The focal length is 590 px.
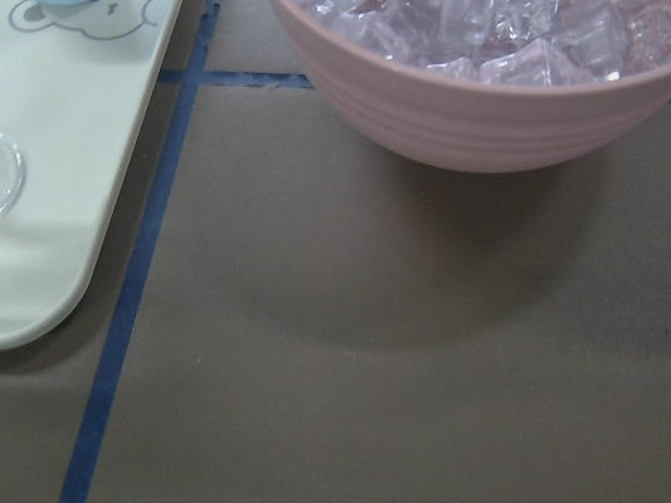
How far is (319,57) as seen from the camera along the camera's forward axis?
7.97 inches

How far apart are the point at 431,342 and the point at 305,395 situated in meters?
0.055

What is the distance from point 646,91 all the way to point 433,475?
15.1 centimetres

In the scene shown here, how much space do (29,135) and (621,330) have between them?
0.969 feet

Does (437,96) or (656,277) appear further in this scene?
(656,277)

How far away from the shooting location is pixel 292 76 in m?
0.316

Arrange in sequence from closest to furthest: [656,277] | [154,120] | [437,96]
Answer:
[437,96], [656,277], [154,120]

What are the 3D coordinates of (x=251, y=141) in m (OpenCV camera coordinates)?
(-0.043, -0.056, 0.296)

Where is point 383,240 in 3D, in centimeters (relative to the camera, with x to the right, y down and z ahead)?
(2.2, -0.5, 26.5)

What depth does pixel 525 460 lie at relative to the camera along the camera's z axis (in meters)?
0.217

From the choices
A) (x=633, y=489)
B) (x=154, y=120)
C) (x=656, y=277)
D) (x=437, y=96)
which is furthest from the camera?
(x=154, y=120)

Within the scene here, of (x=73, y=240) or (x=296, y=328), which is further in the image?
(x=73, y=240)

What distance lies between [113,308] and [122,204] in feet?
0.179

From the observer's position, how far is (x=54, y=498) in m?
0.219

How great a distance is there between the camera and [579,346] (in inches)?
9.34

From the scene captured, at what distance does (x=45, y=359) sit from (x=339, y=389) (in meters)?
0.121

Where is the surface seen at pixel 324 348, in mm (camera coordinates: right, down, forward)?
(-5, 40, 241)

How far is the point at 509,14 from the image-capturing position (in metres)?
0.252

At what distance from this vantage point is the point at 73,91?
0.315m

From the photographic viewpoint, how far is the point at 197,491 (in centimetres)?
21.8

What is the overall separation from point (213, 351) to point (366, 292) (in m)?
0.069

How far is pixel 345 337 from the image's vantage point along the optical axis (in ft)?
0.799

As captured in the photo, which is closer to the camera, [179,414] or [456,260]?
[179,414]
